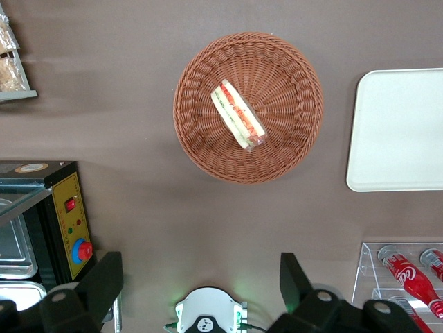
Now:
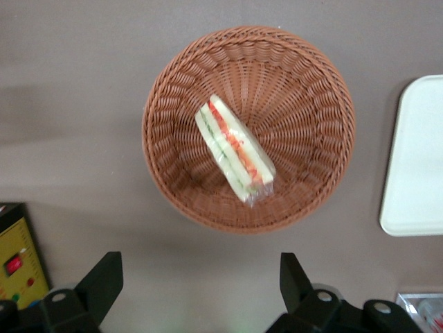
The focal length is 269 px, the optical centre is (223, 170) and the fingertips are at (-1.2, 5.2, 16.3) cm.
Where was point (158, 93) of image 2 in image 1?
[187, 76]
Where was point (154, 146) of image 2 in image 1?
[181, 115]
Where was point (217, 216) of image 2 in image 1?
[224, 170]
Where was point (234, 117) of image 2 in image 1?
[239, 94]
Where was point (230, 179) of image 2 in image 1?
[235, 134]
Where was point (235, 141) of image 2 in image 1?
[239, 110]
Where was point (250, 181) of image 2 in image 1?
[249, 135]
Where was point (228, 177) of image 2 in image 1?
[234, 134]
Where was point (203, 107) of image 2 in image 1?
[216, 88]
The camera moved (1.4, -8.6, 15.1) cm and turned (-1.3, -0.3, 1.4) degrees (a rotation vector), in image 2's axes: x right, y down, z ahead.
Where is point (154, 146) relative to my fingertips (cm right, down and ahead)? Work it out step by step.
Match in image 1: (181, 115)
Lens distortion: small
Corrected for the turn = (181, 115) rotated by (1.3, 0.3, -1.4) degrees = (181, 110)
Disparity in y = 110 - 146 = -36 px
Pixels from centre = 110 - 170 = -60 px
Depth = (focal length · move down - pixels from centre · move ahead) / disparity = (269 · (-8.6) - (-60) · 15.1) / (-36) = (-2313.4 - (-906)) / (-36) = -1407.4 / (-36) = 39.1 cm
Right of the camera = (x - centre x) · depth / focal length = (154 - 223) · 39.1 / 269 = -10.0 cm
Down from the camera = (y - centre y) · depth / focal length = (146 - 170) · 39.1 / 269 = -3.5 cm
From the fingertips = (right, down, depth) - fingertips = (-10.0, -3.5, 39.1) - (-1.2, 5.2, 16.3) = (-8.8, -8.7, 22.8) cm
Between the fingers? no
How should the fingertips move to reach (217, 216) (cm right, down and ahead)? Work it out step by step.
Match in image 1: (224, 170)
Lens distortion: small
Corrected for the turn = (224, 170) rotated by (1.3, 0.3, -1.4) degrees = (225, 164)
Disparity in y = 164 - 216 = -52 px
Pixels from centre = 164 - 170 = -6 px
Depth = (focal length · move down - pixels from centre · move ahead) / disparity = (269 · (-8.6) - (-6) · 15.1) / (-52) = (-2313.4 - (-90.6)) / (-52) = -2222.8 / (-52) = 42.7 cm
Right of the camera = (x - centre x) · depth / focal length = (217 - 223) · 42.7 / 269 = -1.0 cm
Down from the camera = (y - centre y) · depth / focal length = (216 - 170) · 42.7 / 269 = 7.3 cm
From the fingertips = (right, down, depth) - fingertips = (-1.0, 7.3, 42.7) - (-1.2, 5.2, 16.3) = (0.2, 2.1, 26.4) cm
Between the fingers? no
